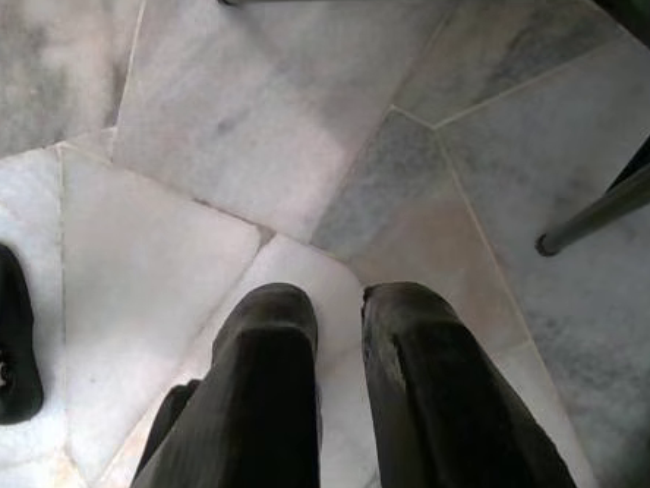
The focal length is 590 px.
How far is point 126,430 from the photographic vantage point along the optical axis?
0.632m

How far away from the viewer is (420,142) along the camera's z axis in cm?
65.0

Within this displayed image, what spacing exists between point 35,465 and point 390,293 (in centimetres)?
67.4

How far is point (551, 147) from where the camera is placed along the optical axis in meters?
0.650

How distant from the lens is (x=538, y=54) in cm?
64.3

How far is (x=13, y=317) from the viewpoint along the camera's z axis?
59.6 cm

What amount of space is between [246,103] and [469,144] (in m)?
0.246

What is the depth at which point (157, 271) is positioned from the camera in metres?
0.633

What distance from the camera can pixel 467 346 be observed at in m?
0.073

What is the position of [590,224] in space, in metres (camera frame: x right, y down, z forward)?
(0.220, -0.016, 0.495)

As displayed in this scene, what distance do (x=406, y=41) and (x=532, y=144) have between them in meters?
0.176

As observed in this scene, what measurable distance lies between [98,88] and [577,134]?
51.8 cm

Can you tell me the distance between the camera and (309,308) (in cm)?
10.4

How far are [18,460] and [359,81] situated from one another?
1.824ft

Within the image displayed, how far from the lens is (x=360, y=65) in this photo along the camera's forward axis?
64.1 cm

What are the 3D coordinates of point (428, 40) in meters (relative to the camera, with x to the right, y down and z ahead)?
(0.110, -0.217, 0.640)

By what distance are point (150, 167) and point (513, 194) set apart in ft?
1.298

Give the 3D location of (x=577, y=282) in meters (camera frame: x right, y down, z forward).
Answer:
(0.279, 0.042, 0.657)
